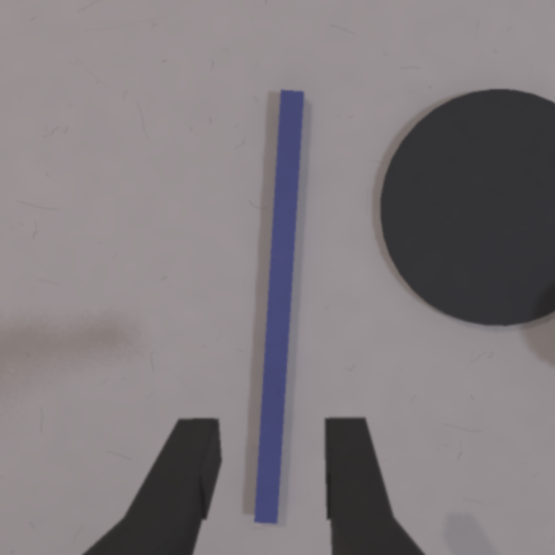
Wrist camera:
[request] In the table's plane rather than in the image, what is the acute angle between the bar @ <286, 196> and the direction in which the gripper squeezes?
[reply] 86°
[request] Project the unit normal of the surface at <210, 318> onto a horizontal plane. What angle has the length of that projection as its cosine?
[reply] 90°
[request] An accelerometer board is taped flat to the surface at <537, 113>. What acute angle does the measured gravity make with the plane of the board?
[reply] 90°
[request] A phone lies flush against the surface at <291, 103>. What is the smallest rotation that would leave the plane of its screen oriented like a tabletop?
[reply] 0°
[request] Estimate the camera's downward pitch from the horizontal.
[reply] 88°
